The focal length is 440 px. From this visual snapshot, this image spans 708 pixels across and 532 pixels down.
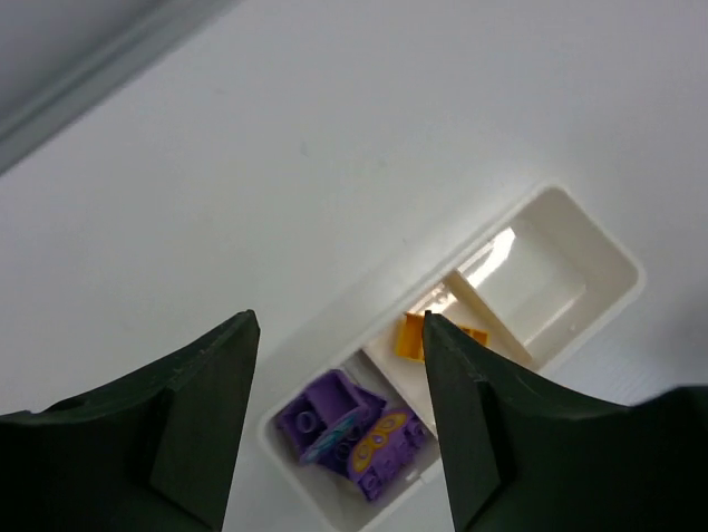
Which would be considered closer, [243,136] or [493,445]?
[493,445]

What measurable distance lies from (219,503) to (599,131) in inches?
15.29

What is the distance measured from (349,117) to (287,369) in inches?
8.55

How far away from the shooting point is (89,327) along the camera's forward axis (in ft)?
1.185

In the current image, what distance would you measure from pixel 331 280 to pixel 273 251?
0.054 meters

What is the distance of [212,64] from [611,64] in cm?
34.8

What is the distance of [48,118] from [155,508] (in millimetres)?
431

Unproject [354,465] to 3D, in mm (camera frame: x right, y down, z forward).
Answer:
(0, 132, 288)

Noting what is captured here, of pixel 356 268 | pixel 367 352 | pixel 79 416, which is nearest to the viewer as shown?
pixel 79 416

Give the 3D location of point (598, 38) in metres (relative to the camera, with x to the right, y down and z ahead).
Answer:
(0.211, -0.197, 0.373)

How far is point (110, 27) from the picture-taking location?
1.308ft

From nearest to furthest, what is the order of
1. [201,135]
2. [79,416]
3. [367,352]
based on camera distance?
[79,416] → [367,352] → [201,135]

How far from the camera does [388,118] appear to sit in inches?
14.68

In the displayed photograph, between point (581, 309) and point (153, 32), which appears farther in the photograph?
point (153, 32)

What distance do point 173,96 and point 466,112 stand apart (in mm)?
257

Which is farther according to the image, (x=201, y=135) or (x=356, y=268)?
(x=201, y=135)

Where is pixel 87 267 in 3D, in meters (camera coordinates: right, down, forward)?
(-0.225, 0.001, 0.369)

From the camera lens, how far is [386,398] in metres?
0.317

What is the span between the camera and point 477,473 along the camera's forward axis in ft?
0.284

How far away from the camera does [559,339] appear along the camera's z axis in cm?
31.5

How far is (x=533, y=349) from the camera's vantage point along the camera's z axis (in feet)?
1.078

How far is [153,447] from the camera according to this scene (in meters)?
0.075

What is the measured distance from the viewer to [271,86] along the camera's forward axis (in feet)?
1.256
